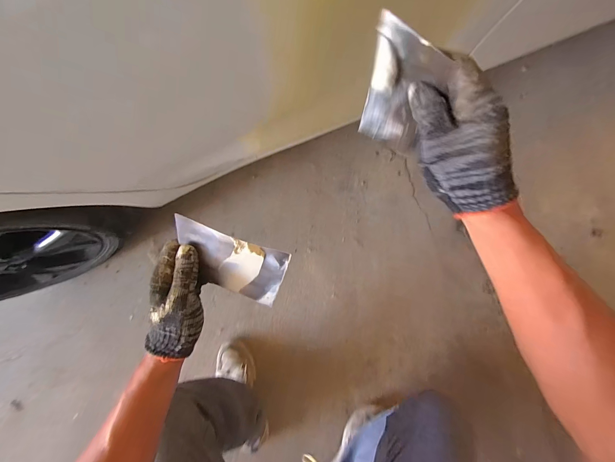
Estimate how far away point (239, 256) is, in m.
0.320
